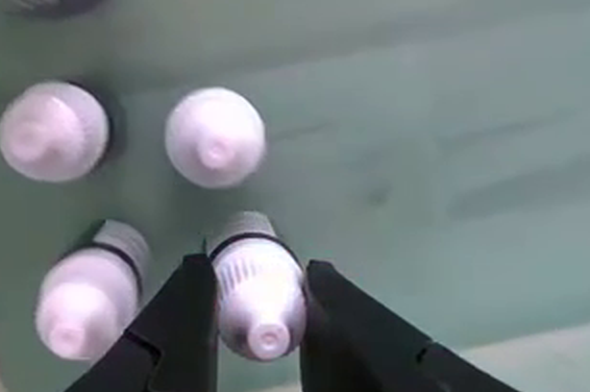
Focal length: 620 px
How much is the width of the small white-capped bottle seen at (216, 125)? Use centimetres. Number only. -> 1.8
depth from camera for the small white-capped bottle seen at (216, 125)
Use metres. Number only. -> 0.110
